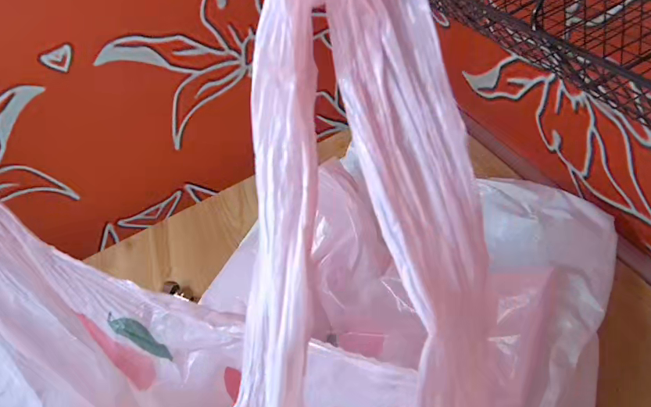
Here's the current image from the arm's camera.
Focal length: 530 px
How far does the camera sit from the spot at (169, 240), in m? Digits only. 0.76
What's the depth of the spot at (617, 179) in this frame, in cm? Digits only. 55
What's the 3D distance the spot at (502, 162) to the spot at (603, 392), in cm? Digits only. 31
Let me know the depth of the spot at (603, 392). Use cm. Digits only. 45
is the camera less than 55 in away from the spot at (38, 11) yep
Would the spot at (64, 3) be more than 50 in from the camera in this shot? nope
